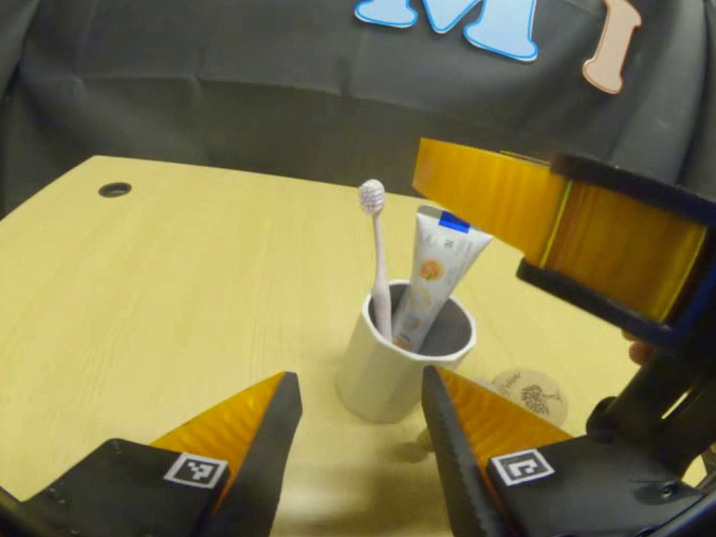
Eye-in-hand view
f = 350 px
The estimated depth of the surface at <272, 245> from the camera is 0.444 m.
Of the surface at <234, 128> and the surface at <238, 282>, the one nearer the lens is the surface at <238, 282>.
The estimated depth of the surface at <215, 28> from the camera is 0.453 m.
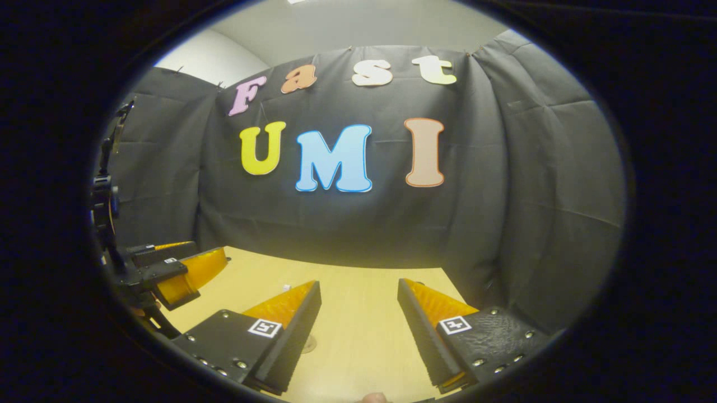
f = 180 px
The estimated depth of the surface at <347, 242> from the camera is 0.736 m.
The estimated depth of the surface at <268, 142> from the camera is 0.777 m.
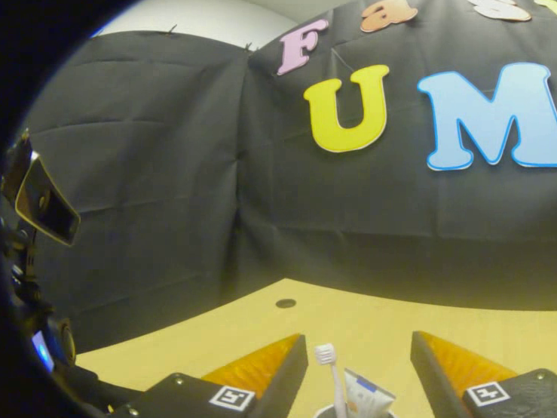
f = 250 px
The estimated depth of the surface at <482, 76> from the camera is 0.340 m.
The estimated depth of the surface at <328, 154> from the camera is 0.727 m.
